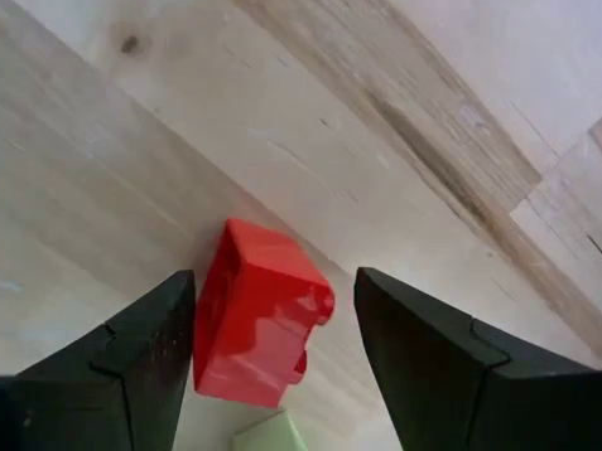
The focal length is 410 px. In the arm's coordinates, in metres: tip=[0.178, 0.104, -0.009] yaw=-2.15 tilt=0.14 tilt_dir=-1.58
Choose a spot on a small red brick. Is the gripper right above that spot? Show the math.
Small red brick: at (258, 311)
Spot straight below the gripper: (285, 292)
Offset right in the picture ~ -0.011 m
Offset up in the picture ~ 0.007 m, ignoring height (the point only appears below the landing spot because of the viewpoint)
Picture right, in the arm's axes = (cos(yaw), sin(yaw)) = (cos(-2.15), sin(-2.15)) = (-0.547, -0.837)
Picture up, in the arm's axes = (-sin(yaw), cos(yaw)) = (0.837, -0.547)
Move = offset right * picture right + offset up * picture up = -0.011 * (-0.547, -0.837) + 0.007 * (0.837, -0.547) = (0.012, 0.005) m
Target = tip + move = (0.178, 0.104) + (0.012, 0.005) = (0.190, 0.109) m
Length of the move = sqrt(0.012**2 + 0.005**2) = 0.013 m
Lined up (within 0.02 m)? 0.013 < 0.02, so yes
